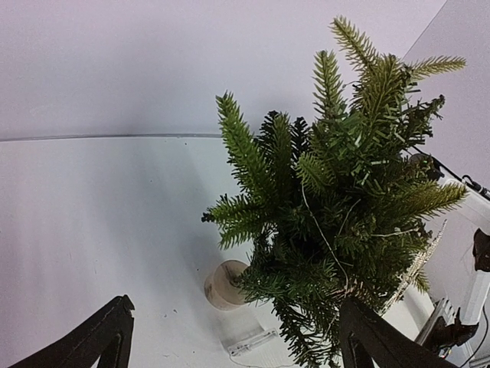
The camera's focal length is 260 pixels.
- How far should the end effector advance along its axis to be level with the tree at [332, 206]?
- 7.0 centimeters
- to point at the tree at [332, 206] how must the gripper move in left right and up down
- right: 5.8 centimeters and up: 0.7 centimeters
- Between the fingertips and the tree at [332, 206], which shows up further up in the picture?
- the tree at [332, 206]
